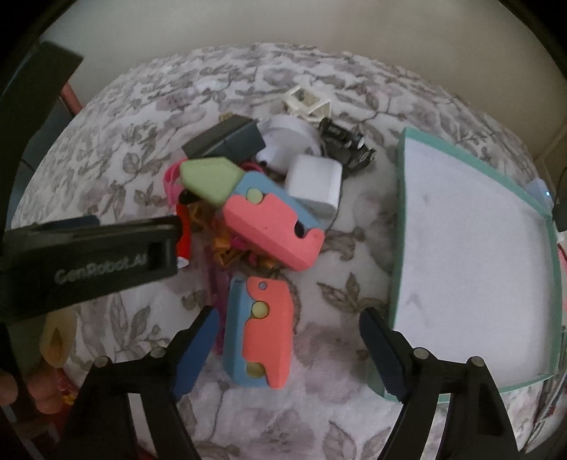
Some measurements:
How far does the camera sit from the surface at column 113, row 303?

I'd estimate 5.8 in.

Answer this for the image: the surface at column 469, row 274 closer to the camera than the surface at column 209, row 316? Answer yes or no.

No.

How far apart are the surface at column 209, row 316 and the teal tray at column 400, row 226 in real space, point to point?

Best guess: 5.4 in.

What's the distance from my viewpoint to the teal tray at column 400, row 226?

The teal tray at column 400, row 226 sits about 5.6 in away.

distance from camera to the surface at column 161, row 297?

About 5.9 in from the camera.

Please tell me the depth of the surface at column 206, row 329 as seen from the camera.

About 3.7 in.

So how far away from us is the surface at column 394, row 253 in this picture?

5.9 in or so.

What's the z-distance of the surface at column 212, row 223 from the camera?

The camera is 5.5 in from the surface at column 212, row 223.

